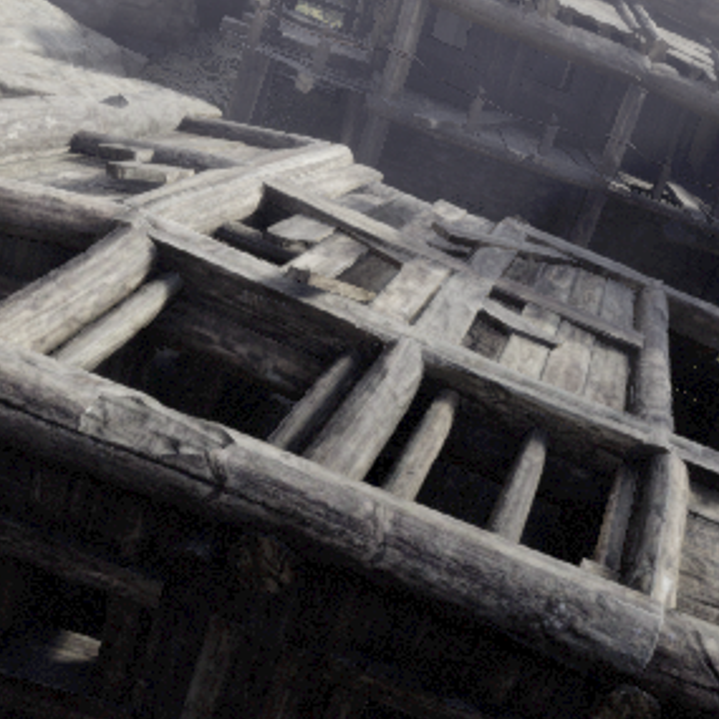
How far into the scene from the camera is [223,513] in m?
4.64

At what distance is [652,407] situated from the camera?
21.5 ft

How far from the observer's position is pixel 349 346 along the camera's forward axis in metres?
6.53

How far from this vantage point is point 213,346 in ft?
22.3

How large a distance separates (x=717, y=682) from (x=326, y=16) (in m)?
34.5

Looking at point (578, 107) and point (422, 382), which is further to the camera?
point (578, 107)

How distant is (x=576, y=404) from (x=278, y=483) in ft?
8.91

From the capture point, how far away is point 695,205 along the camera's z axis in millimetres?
17274

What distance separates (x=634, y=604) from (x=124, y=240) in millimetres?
4531

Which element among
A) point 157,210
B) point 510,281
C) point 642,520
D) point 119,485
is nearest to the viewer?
point 119,485

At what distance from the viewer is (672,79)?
52.3 feet

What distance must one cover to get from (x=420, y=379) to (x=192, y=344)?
183cm

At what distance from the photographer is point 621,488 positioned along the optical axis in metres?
5.84

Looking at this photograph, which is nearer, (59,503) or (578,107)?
(59,503)

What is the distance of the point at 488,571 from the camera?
4380 mm

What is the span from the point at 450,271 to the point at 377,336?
210 cm

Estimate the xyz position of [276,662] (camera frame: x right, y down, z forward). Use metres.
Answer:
(-0.50, 1.87, 5.01)

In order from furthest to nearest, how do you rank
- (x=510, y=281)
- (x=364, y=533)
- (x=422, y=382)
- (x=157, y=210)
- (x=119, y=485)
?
(x=510, y=281), (x=157, y=210), (x=422, y=382), (x=119, y=485), (x=364, y=533)

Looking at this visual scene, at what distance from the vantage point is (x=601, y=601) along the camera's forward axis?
4298 millimetres

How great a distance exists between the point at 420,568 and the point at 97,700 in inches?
97.1

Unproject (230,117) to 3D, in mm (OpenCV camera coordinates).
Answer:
(-2101, -4233, 16042)

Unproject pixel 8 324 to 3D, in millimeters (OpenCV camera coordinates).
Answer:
(-2087, -169, 5674)
